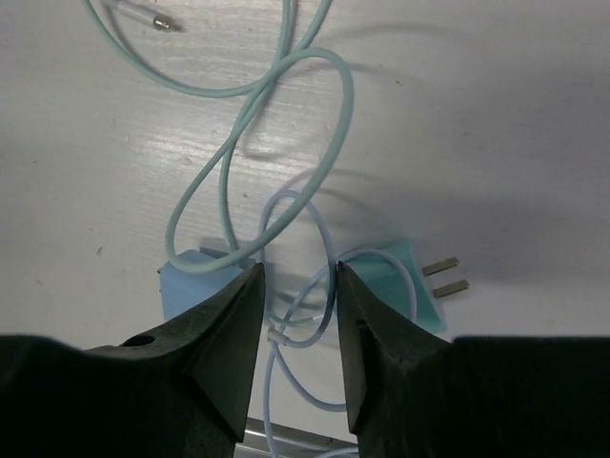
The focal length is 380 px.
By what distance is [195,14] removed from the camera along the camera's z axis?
157mm

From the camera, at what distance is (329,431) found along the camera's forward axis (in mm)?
243

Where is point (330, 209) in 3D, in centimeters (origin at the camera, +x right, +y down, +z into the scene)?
(0.8, -0.8, 18.0)

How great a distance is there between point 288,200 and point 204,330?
0.353 ft

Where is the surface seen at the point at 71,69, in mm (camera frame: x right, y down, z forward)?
(-115, -75, 177)

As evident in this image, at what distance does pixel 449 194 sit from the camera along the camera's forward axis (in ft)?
0.55

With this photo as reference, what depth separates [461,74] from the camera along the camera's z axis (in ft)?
0.48

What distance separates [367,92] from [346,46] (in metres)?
0.02

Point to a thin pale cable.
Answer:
[296,302]

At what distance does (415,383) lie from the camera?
0.145 ft

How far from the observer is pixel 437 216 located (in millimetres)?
171

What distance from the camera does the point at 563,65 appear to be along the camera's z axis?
5.48 inches

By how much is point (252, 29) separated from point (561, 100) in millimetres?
127

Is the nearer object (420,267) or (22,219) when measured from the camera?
(420,267)

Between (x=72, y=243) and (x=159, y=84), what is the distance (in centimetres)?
11.5

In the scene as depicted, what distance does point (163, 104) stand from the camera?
0.17m

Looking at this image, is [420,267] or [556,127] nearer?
[556,127]

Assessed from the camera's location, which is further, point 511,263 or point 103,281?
point 103,281
